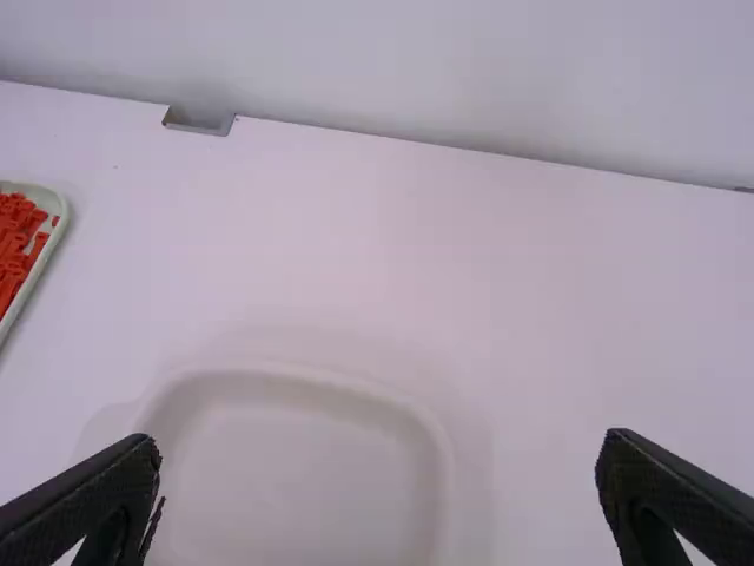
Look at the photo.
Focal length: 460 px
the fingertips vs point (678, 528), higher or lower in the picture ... higher
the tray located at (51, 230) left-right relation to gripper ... left
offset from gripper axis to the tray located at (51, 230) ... left by 263 millimeters, then down by 45 millimeters
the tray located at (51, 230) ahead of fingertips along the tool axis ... 277 millimeters
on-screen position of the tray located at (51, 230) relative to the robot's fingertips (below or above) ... above
